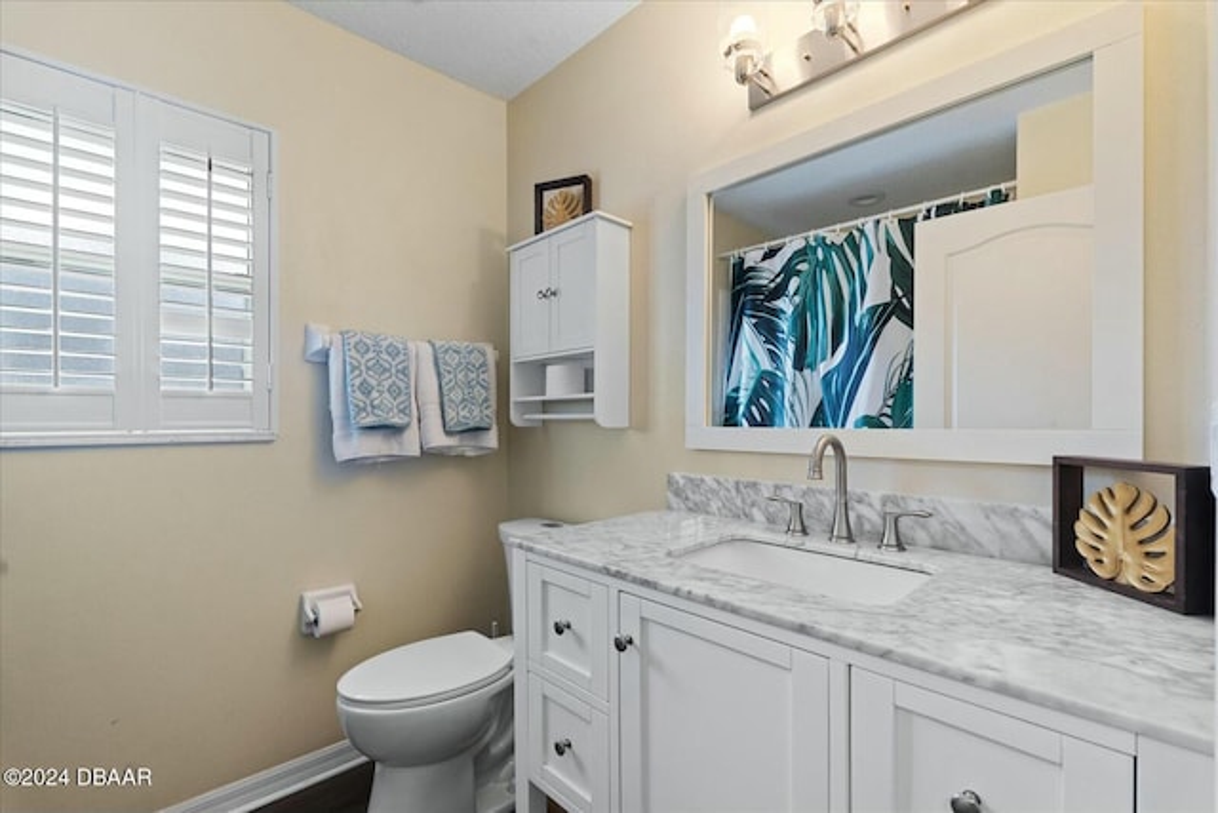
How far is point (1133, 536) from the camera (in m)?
0.835
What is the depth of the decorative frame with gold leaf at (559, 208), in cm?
199.2
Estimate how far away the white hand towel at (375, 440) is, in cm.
178.0
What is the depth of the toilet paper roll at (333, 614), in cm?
177.7
